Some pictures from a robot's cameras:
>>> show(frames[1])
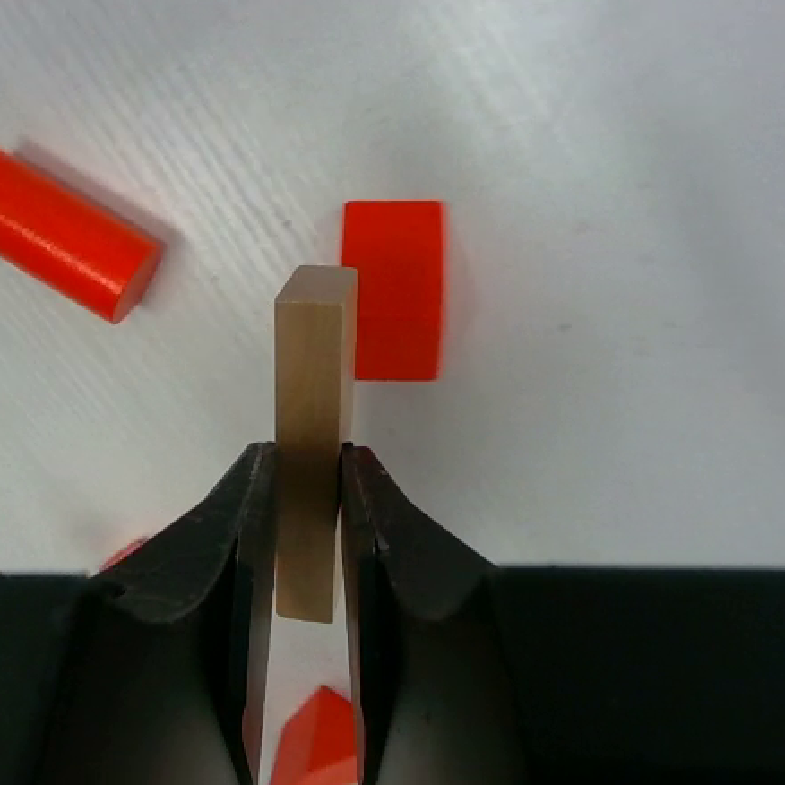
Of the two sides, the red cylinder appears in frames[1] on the left.
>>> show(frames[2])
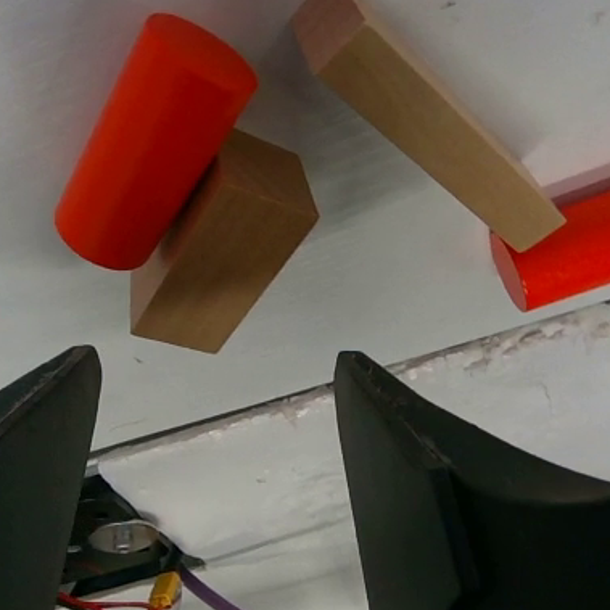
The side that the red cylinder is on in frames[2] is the left.
